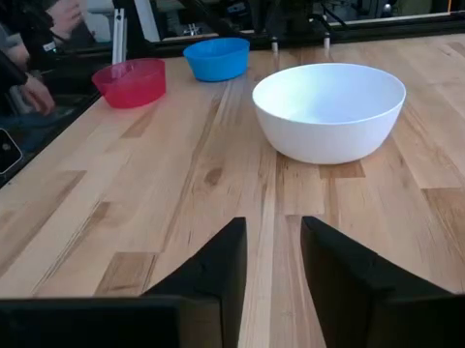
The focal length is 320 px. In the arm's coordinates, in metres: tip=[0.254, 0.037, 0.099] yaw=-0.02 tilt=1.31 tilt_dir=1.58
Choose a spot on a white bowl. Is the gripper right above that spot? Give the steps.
White bowl: at (329, 104)
Spot straight below the gripper: below the image
Offset right in the image ≈ 0.085 m
Offset up in the image ≈ 0.299 m
Image right, in the arm's axes = (cos(yaw), sin(yaw)) = (cos(-0.02), sin(-0.02)) = (1.000, -0.020)
Image up, in the arm's axes = (-sin(yaw), cos(yaw)) = (0.020, 1.000)
Move = offset right × image right + offset up × image up = 0.085 × (1.000, -0.020) + 0.299 × (0.020, 1.000) = (0.091, 0.297) m
Target = tip + move = (0.254, 0.037) + (0.091, 0.297) = (0.345, 0.334) m
Distance to move = √(0.091² + 0.297²) = 0.311 m
Lined up (within 0.02 m)? 0.311 ≥ 0.02, so no
